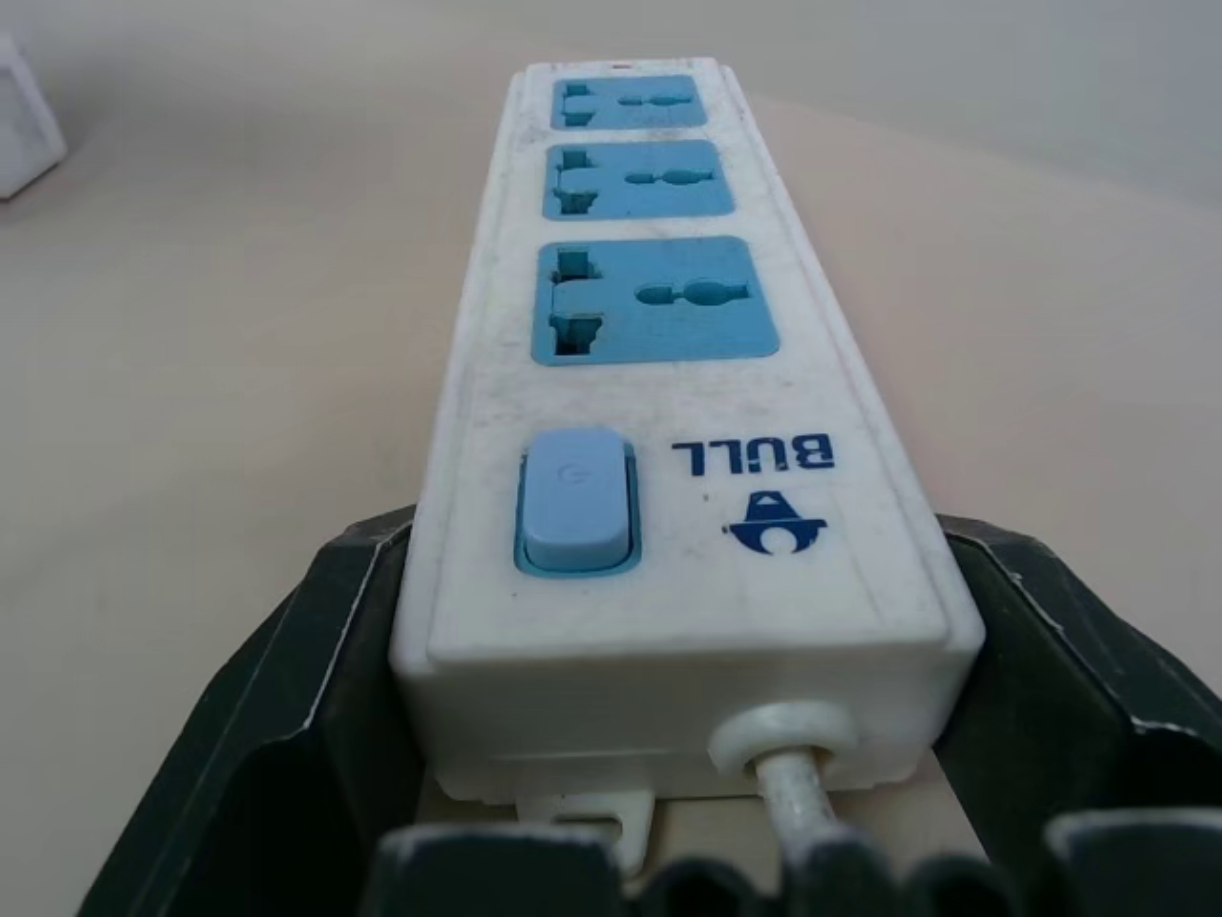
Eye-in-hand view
width (the blue switch located at (x=575, y=516)) - 0.010 meters
the blue switch located at (x=575, y=516) z-depth - 0.072 meters
line length the white charger located at (x=684, y=583) to the blue switch located at (x=575, y=516) - 0.012 meters
range to the white charger located at (x=684, y=583) - 0.071 meters
